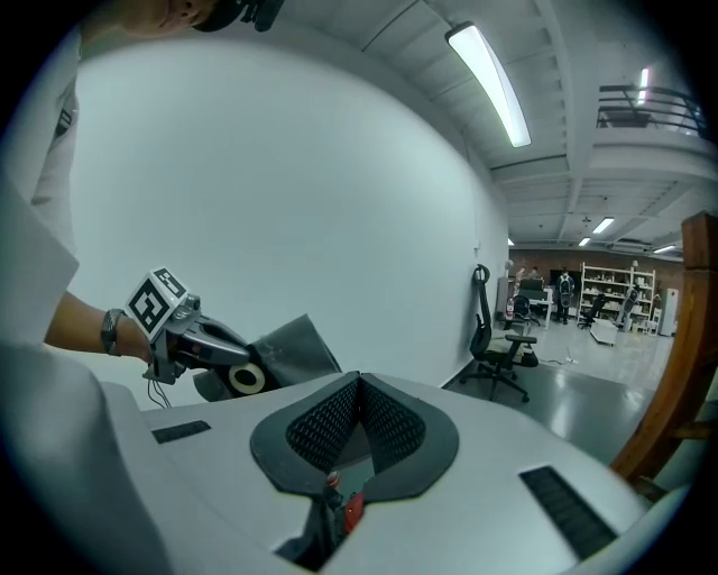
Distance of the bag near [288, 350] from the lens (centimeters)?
24.2
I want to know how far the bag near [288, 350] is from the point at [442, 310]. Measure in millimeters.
1105
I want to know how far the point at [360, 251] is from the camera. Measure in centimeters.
67.4
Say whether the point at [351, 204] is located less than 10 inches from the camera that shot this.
No
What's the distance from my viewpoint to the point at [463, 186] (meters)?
1.199
